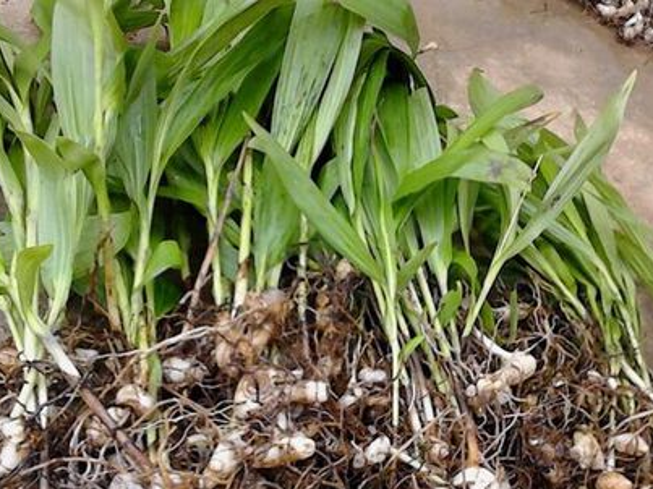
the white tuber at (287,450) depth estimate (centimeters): 89.8
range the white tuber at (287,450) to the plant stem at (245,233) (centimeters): 17.0
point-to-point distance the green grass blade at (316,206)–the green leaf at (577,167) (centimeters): 18.4
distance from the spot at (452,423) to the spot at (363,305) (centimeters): 11.3
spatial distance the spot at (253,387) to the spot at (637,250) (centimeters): 34.7
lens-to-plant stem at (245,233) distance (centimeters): 99.3
